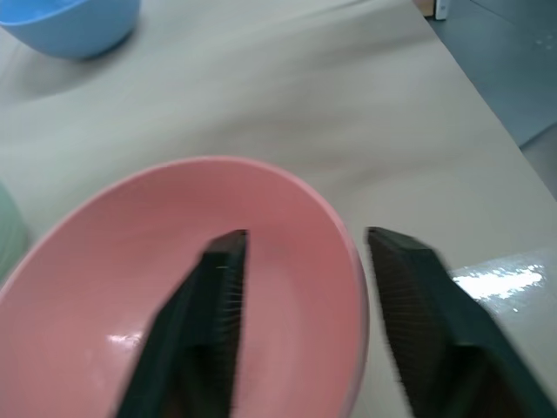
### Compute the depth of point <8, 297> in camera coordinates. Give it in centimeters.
Roughly 15.0 cm

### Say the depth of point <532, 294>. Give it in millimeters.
Roughly 150 mm

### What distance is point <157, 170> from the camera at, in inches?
Roughly 6.3 in

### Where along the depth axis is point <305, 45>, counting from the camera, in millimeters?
Roughly 282 mm

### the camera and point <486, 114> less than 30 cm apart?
Yes

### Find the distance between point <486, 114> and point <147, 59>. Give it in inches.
Roughly 11.6 in

